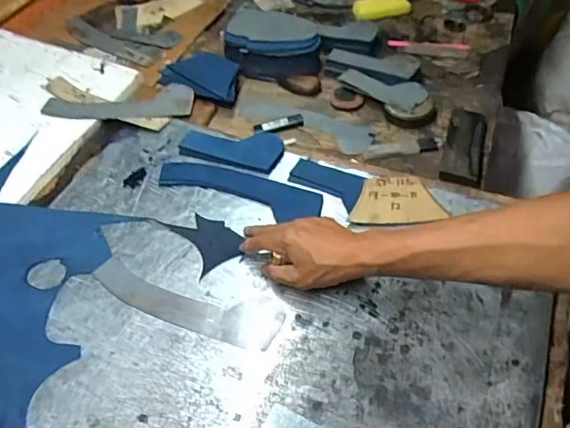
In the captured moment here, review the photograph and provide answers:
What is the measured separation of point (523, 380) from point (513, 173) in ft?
2.011

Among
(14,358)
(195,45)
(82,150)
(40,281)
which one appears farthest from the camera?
(195,45)

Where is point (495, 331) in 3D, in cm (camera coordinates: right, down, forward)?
(22.3, 12.5, 51.2)

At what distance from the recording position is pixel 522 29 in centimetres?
120.8

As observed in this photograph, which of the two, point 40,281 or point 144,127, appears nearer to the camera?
point 40,281

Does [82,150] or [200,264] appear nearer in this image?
[200,264]

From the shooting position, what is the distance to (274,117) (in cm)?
78.5

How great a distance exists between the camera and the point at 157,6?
98.2 centimetres

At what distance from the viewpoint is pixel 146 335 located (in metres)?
0.531

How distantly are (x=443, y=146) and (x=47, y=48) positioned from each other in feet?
2.242

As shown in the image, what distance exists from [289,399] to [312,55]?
549 millimetres

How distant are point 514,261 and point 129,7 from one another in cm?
89.1

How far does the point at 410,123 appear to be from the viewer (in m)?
0.754

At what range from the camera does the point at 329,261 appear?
19.58 inches

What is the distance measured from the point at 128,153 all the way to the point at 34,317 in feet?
0.878

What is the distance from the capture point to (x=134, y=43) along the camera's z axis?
909 millimetres

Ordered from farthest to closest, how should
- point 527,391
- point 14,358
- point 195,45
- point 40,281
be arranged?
1. point 195,45
2. point 40,281
3. point 14,358
4. point 527,391

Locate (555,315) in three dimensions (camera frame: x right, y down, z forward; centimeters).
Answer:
(29.0, 10.9, 51.8)

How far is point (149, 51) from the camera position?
897 millimetres

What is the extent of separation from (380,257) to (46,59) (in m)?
0.677

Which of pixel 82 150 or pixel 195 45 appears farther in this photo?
pixel 195 45

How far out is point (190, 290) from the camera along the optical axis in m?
0.565

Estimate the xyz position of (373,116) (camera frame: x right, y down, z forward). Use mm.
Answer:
(140, -156, 769)
